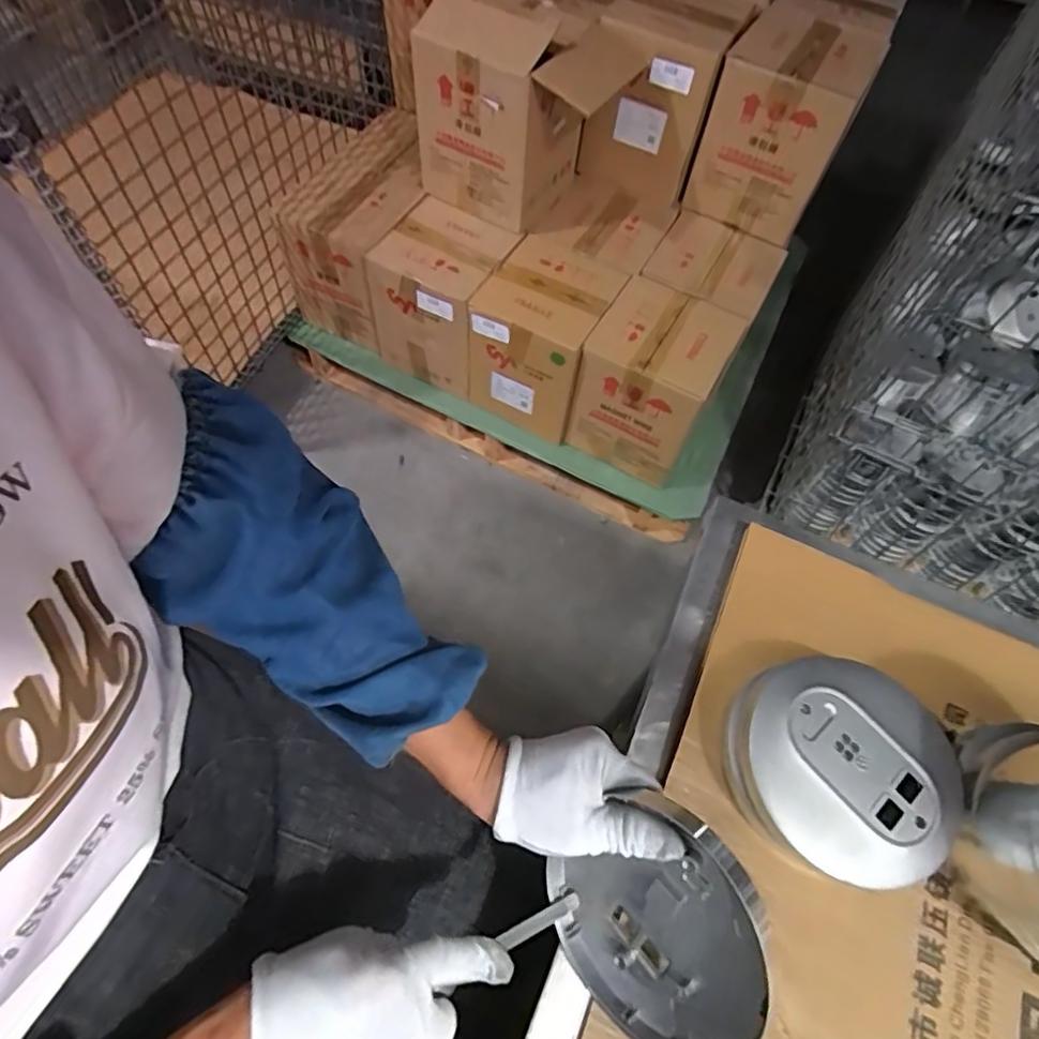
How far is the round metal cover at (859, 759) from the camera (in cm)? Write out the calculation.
Opposite edges: (725, 773), (961, 773)
Physical size ≈ 15.6 cm
Apparent size = 961 − 725 = 236 px
Focal length ≈ 610 px
Distance from the camera = focal length × physical size ÷ apparent size = 610 × 15.6 ÷ 236 = 40.3 cm
